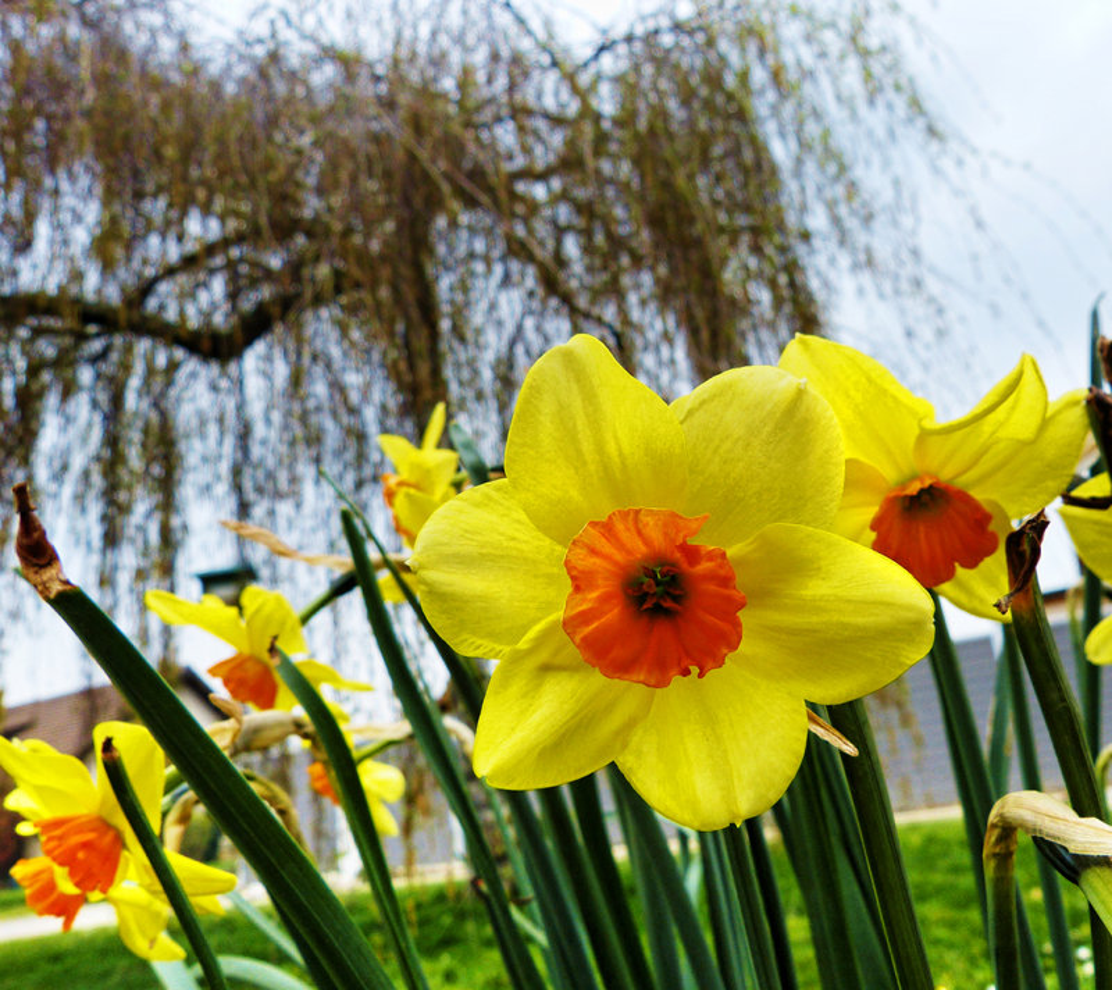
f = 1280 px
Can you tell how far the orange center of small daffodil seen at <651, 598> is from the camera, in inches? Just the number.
8.0
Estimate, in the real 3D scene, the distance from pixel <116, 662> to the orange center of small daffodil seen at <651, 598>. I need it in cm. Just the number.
8.1
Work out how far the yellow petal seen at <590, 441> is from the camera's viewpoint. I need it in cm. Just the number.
19.8
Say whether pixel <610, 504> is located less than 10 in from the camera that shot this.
Yes
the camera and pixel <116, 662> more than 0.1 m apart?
Yes
